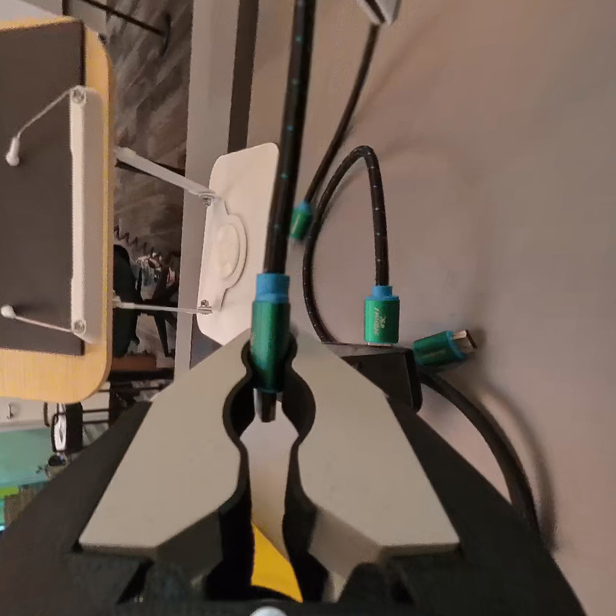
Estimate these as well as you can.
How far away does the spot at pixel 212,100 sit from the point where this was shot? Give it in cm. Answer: approximately 54 cm
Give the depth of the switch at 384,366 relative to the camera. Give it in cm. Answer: approximately 22 cm
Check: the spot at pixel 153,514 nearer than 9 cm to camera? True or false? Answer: true
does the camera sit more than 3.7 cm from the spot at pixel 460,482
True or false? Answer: true
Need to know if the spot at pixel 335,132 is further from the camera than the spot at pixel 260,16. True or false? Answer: false
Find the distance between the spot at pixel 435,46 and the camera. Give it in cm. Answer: approximately 29 cm
